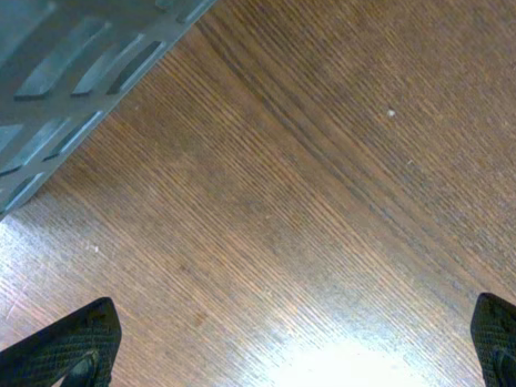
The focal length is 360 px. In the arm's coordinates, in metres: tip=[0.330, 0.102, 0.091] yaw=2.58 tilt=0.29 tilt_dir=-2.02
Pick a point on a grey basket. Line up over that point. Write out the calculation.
Grey basket: pixel (51, 49)
Going straight down, the gripper lands at: (302, 219)
Error right in the picture ≈ -0.058 m
Error up in the picture ≈ 0.066 m
Picture right, in the arm's axes = (cos(yaw), sin(yaw)) = (cos(2.58), sin(2.58)) = (-0.846, 0.533)
Picture up, in the arm's axes = (-sin(yaw), cos(yaw)) = (-0.533, -0.846)
Move = error right × picture right + error up × picture up = -0.058 × (-0.846, 0.533) + 0.066 × (-0.533, -0.846) = (0.014, -0.087) m
Goal = tip + move = (0.330, 0.102) + (0.014, -0.087) = (0.344, 0.015) m
Distance to move = √(0.014² + (-0.087)²) = 0.088 m
Lined up already (within 0.02 m)? 0.088 ≥ 0.02, so no
